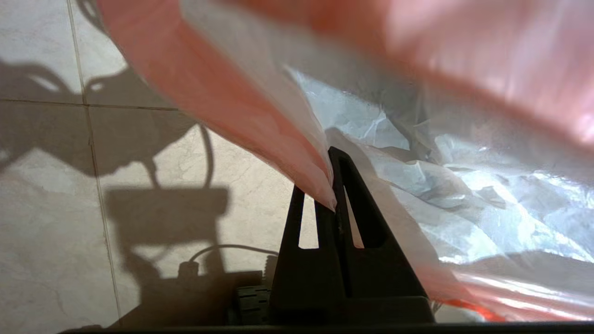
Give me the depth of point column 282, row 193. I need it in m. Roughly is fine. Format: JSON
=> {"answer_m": 0.44}
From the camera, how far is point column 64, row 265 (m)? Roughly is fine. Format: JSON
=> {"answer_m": 0.39}
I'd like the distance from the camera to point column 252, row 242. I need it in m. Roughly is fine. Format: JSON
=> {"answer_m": 0.46}
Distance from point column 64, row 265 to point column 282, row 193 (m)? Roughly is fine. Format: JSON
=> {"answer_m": 0.30}
